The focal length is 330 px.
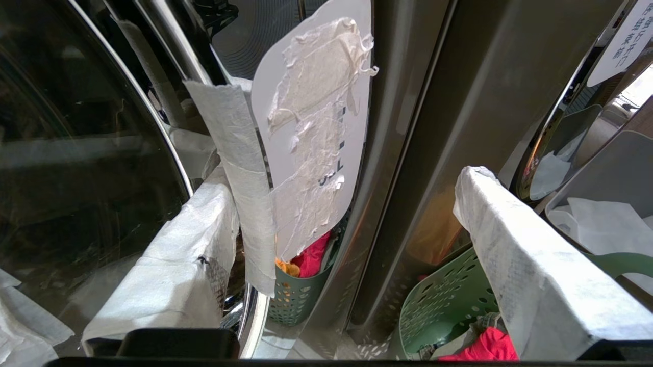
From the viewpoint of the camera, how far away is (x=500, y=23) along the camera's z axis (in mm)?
186

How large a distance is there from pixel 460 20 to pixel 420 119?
0.07 m

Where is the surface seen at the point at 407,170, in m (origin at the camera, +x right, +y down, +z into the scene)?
(0.067, -0.012, 0.270)

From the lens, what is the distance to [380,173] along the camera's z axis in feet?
0.85

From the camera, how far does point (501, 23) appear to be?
186mm

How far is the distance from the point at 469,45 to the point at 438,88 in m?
0.03

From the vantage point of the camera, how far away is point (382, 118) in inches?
8.61

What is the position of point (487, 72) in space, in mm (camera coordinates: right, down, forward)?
(103, -71, 208)

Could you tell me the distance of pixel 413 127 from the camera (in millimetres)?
236

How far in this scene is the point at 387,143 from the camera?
9.33 inches

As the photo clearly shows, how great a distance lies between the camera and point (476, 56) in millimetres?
200

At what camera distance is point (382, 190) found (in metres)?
0.28

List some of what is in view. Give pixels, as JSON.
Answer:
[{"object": "basket", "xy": [449, 301]}, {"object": "torn white sticker", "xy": [311, 127]}]
